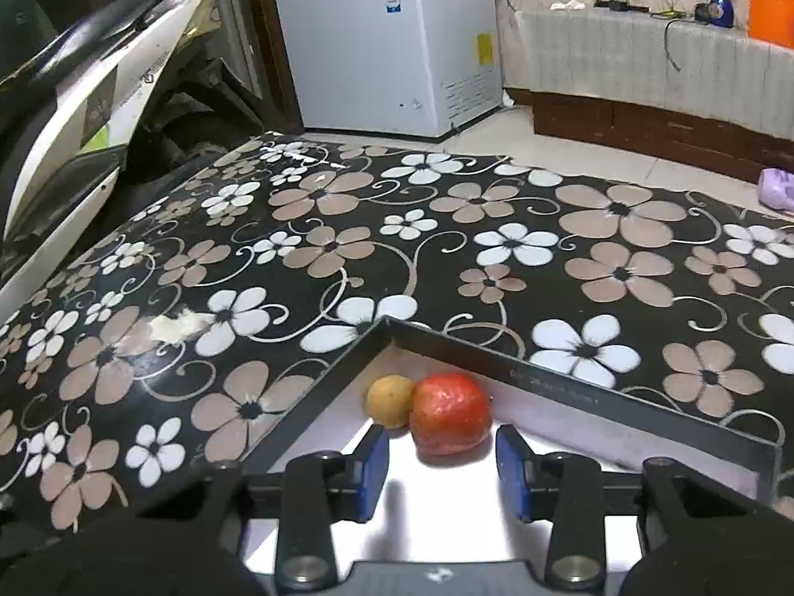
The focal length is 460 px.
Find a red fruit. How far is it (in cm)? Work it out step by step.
Location: (450, 416)
Opposite edges: (444, 373), (454, 453)
Apparent size = sqrt((454 - 444)^2 + (453 - 373)^2) = 81 px
Physical size ≈ 3.2 cm
Distance from the camera = focal length * physical size / apparent size = 460 * 3.2 / 81 = 18.2 cm
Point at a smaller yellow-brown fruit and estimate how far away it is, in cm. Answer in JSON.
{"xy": [391, 396], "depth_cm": 19.4}
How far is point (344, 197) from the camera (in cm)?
39.9
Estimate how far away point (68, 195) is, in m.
0.701
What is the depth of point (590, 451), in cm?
17.5
